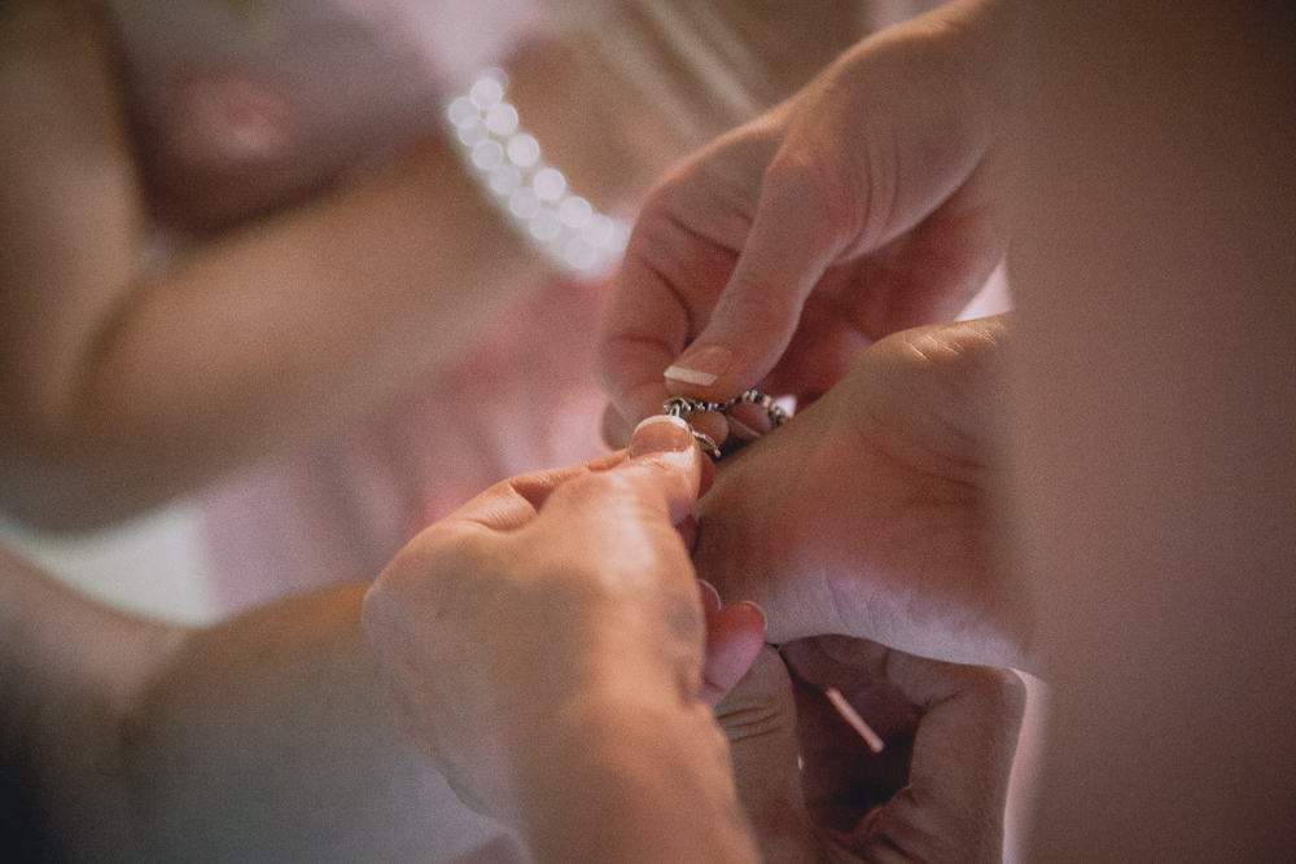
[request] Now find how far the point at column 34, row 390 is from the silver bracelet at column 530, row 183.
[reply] ~142 millimetres
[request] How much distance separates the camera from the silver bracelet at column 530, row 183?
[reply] ~272 millimetres
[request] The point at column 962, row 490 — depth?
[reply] ~141 millimetres
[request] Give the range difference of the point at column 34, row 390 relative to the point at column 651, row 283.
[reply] ~38 millimetres
